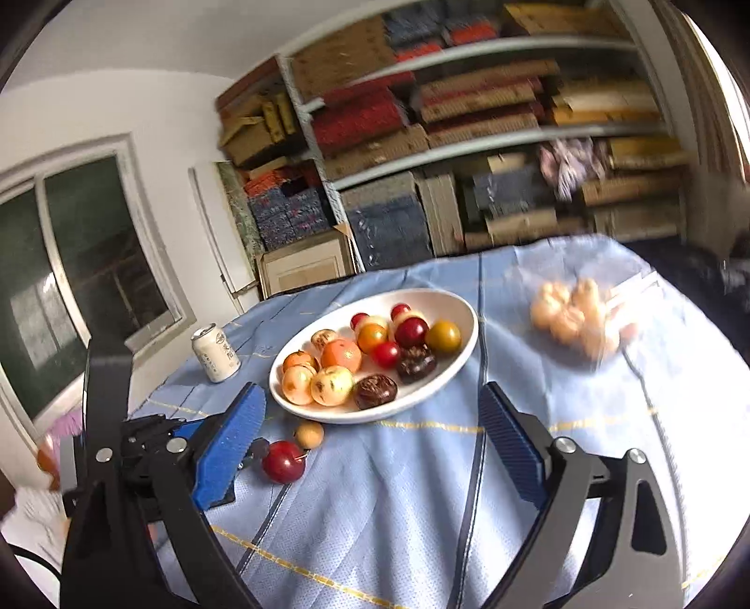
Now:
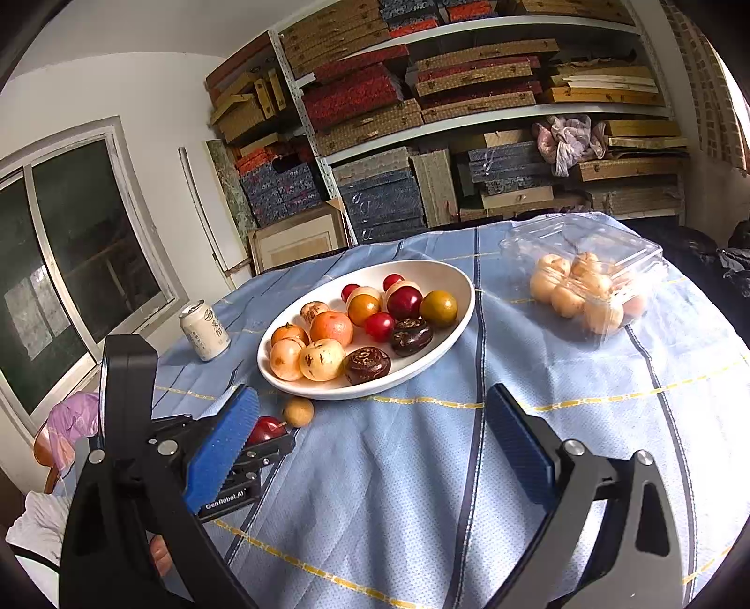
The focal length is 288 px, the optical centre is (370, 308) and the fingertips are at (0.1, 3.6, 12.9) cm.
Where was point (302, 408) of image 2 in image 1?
[312, 431]
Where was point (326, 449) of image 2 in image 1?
[336, 470]
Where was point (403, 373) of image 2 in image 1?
[409, 399]
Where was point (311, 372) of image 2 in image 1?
[322, 397]
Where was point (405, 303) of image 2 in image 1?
[411, 333]
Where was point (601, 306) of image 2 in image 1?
[596, 332]
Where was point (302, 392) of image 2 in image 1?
[312, 416]
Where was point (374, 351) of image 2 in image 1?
[381, 378]
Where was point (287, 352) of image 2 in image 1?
[299, 378]
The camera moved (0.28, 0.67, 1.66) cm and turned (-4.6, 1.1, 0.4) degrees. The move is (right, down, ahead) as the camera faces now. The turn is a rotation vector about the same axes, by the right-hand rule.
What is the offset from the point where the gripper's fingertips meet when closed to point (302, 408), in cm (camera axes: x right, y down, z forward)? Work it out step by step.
Same point in image 1: (312, 431)
Lens distortion: small
Corrected for the turn = (312, 431) rotated by (4.6, -1.1, -0.4) degrees = (309, 405)
Disparity in x = 309 - 302 = 7 px, too small to triangulate
Depth ≈ 24.1 cm
Right of the camera ≈ -6.1 cm
Down from the camera ≈ 8.9 cm
Offset = (right, down, depth) - fingertips = (-6.1, 8.9, 24.1) - (0.1, 3.6, 12.9) = (-6.2, 5.3, 11.2) cm
Between the fingers? no
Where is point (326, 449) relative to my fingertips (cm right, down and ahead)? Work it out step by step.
Same point in image 1: (336, 470)
Lens distortion: too large to triangulate
Depth ≈ 21.6 cm
Right of the camera ≈ -3.6 cm
Down from the camera ≈ 11.7 cm
Offset = (right, down, depth) - fingertips = (-3.6, 11.7, 21.6) - (0.1, 3.6, 12.9) = (-3.7, 8.1, 8.7) cm
Between the fingers? no
